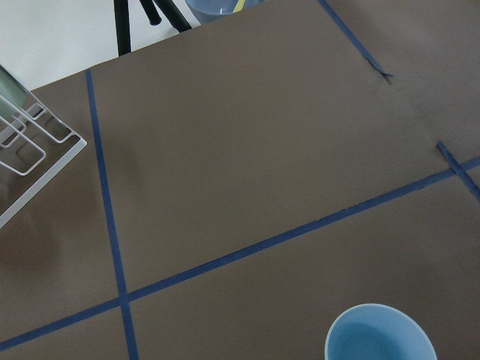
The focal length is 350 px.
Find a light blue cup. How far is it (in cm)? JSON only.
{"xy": [372, 331], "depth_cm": 30.3}
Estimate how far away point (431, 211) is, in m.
0.371
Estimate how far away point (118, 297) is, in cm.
38.9
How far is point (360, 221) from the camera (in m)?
0.380
